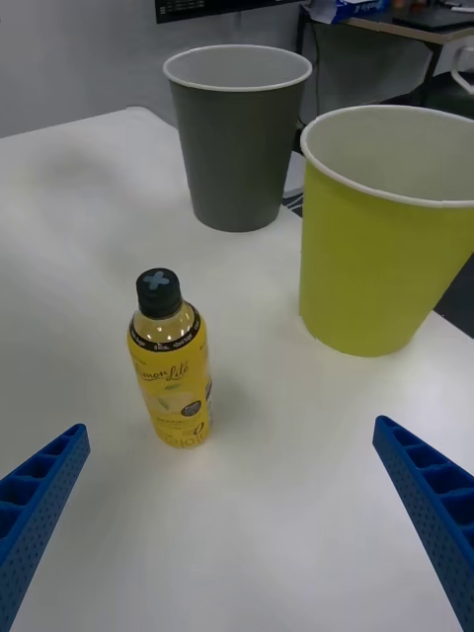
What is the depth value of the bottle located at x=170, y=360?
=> 290 millimeters
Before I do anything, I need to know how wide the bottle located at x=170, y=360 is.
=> 60 millimeters
